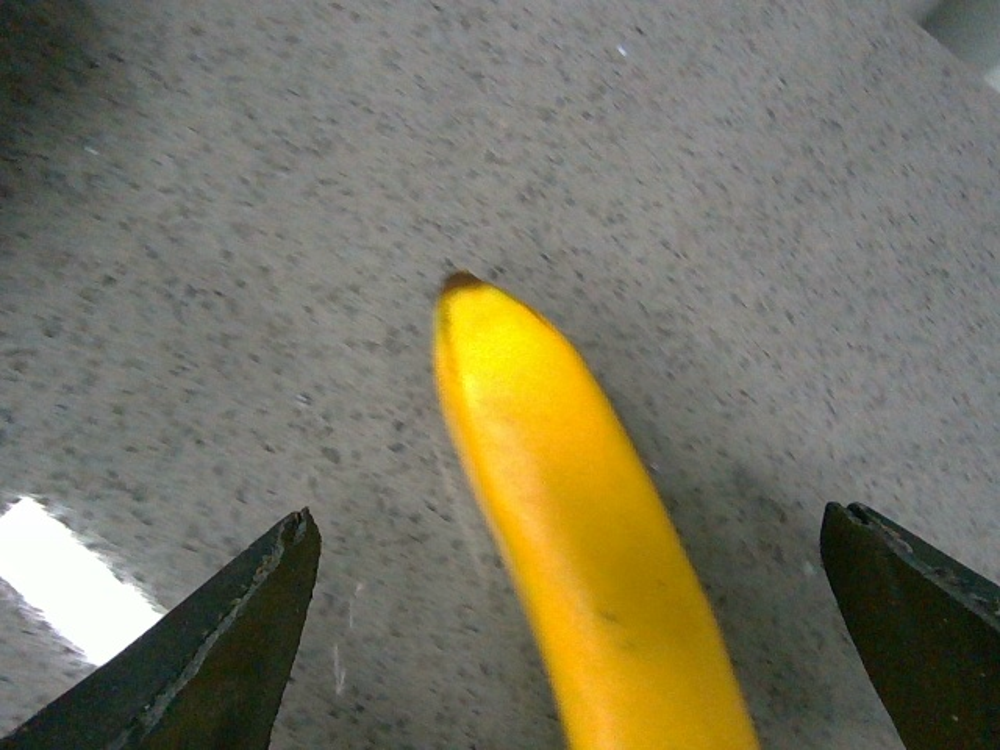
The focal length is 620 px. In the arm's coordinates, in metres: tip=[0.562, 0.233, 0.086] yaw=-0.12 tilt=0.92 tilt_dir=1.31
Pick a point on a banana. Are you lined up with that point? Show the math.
Banana: pixel (547, 471)
Going straight down, the gripper lands at: (531, 532)
Error right in the image ≈ 0.003 m
Error up in the image ≈ 0.011 m
Image right, in the arm's axes = (cos(yaw), sin(yaw)) = (cos(-0.12), sin(-0.12)) = (0.993, -0.120)
Image up, in the arm's axes = (-sin(yaw), cos(yaw)) = (0.120, 0.993)
Move = error right × image right + error up × image up = 0.003 × (0.993, -0.120) + 0.011 × (0.120, 0.993) = (0.004, 0.011) m
Goal = tip + move = (0.562, 0.233) + (0.004, 0.011) = (0.566, 0.244) m
Distance to move = √(0.004² + 0.011²) = 0.012 m
Lined up (within 0.02 m)? 0.012 < 0.02, so yes
